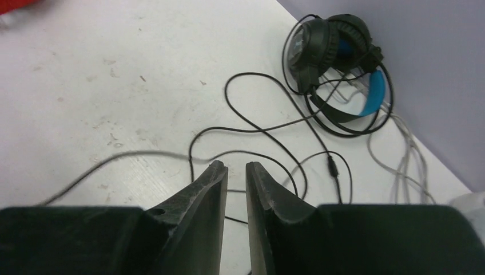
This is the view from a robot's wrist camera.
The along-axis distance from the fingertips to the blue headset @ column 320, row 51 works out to 27.3 cm.
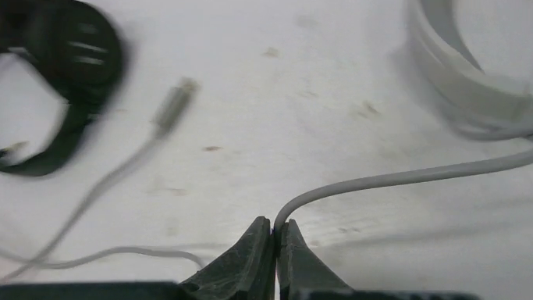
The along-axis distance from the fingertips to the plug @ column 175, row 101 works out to 14.7 cm.
